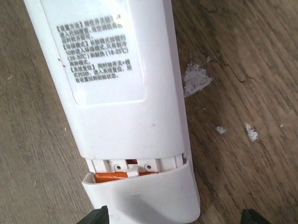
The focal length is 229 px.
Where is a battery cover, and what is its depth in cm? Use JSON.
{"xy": [146, 200], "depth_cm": 10.9}
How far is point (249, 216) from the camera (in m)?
0.08
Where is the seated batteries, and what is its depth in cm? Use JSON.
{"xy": [111, 174], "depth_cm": 11.0}
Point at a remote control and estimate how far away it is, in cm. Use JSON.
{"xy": [117, 88], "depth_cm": 8.8}
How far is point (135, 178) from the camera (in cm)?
10.5
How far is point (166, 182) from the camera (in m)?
0.10
